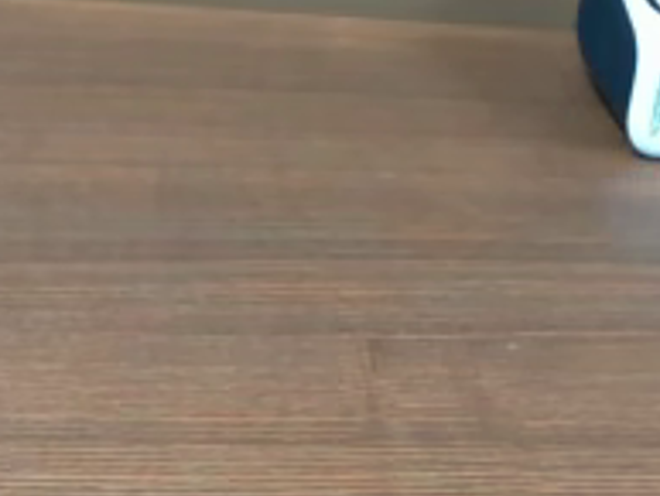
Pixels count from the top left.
<question>Between the point at (449, 5) and the point at (29, 439), which is nearer the lens?</question>
<answer>the point at (29, 439)</answer>
<question>Work out how far the point at (309, 220) is from the camera's viewpoint. Roughly is fine.</question>
<answer>18 inches</answer>
<question>From the camera's point of view, is the point at (299, 425) or the point at (18, 111) farther away?</question>
<answer>the point at (18, 111)</answer>
<question>Which is the more distant of the point at (241, 466) and the point at (292, 330)?</question>
<answer>the point at (292, 330)</answer>
